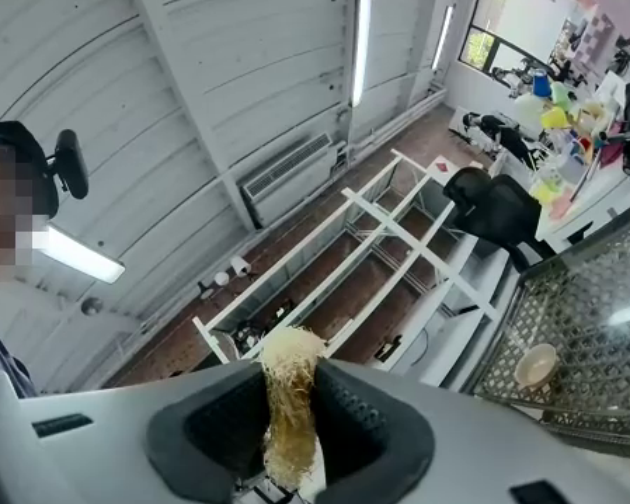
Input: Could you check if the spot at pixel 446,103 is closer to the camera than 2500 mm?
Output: nope
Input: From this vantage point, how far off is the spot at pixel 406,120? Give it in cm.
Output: approximately 277.4 cm
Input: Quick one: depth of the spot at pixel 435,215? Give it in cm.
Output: approximately 234.1 cm
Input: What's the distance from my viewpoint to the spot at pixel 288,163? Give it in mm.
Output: approximately 1968 mm
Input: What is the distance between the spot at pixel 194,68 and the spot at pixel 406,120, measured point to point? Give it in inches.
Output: approximately 114.5 in
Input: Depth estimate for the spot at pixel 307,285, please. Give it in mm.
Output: approximately 2167 mm
